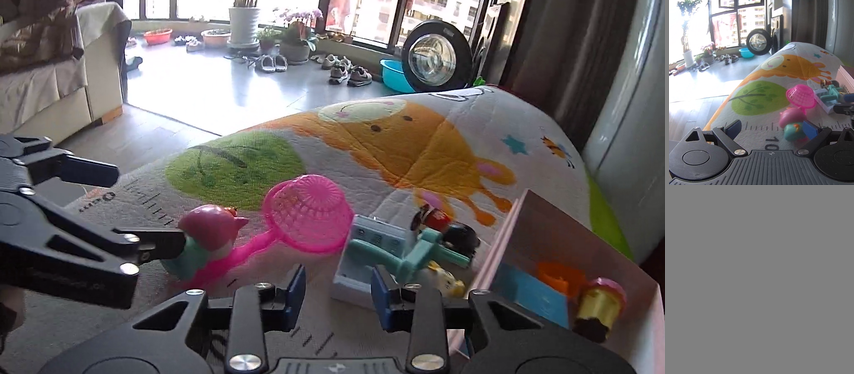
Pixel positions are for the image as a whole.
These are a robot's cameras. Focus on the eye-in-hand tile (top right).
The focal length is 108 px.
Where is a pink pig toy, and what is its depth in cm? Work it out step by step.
Pixel: (792, 116)
Edges: (779, 119), (803, 112)
Size in pixels = √((803 - 779)² + (119 - 112)²) = 25 px
Physical size ≈ 4.5 cm
Depth = focal length · physical size / size in pixels = 108 · 4.5 / 25 = 19.4 cm
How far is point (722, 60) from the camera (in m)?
2.131
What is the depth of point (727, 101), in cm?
28.1
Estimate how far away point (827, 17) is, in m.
0.635
